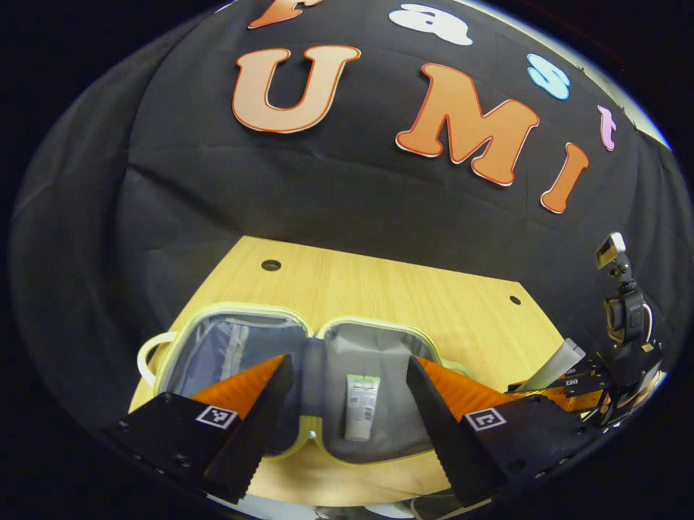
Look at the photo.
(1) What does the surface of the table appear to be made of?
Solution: Light-coloured wood or wood laminate
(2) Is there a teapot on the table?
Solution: No, there is no teapot on the table.
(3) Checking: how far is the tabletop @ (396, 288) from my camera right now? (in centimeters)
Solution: It's about 67.5 cm away.
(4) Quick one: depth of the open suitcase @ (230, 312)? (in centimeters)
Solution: It's 39.1 cm away.
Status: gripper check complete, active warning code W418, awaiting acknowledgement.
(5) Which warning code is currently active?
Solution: W418
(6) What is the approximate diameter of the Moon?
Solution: About 3,475 kilometres
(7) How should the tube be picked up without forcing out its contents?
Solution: Grip it gently by its sides with light, even pressure.
